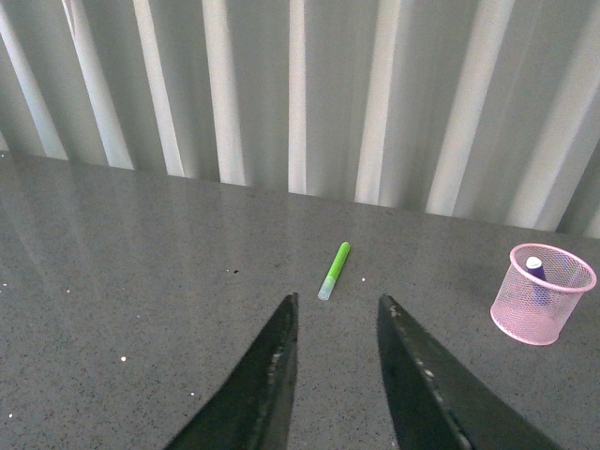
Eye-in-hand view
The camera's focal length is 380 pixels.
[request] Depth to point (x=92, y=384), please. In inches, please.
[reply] 15.2 inches
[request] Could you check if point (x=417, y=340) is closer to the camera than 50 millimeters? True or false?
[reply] false
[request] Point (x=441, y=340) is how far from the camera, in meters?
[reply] 0.453 meters
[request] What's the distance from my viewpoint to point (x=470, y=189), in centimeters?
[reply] 69.9 centimeters
